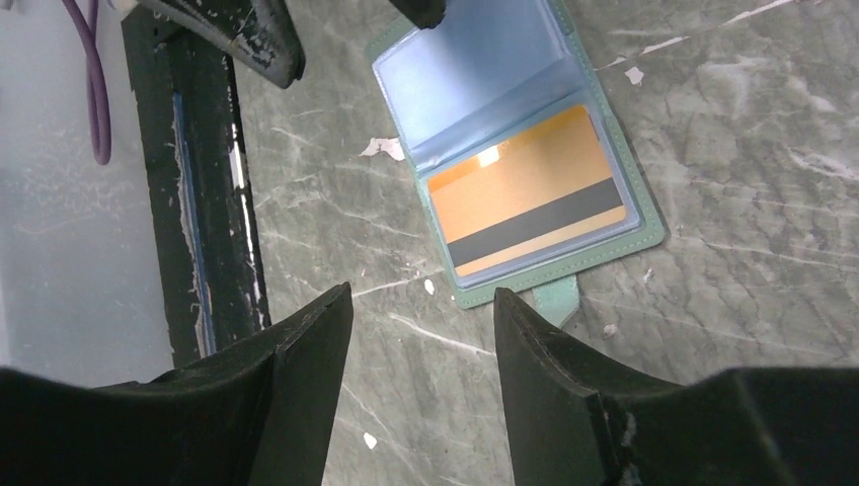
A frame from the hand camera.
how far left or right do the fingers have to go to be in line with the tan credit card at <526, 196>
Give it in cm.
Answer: Right: 5 cm.
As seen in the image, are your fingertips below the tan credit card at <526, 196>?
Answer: Yes.
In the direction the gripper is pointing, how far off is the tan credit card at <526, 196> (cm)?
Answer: 7 cm.
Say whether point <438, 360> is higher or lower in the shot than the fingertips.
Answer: Lower.
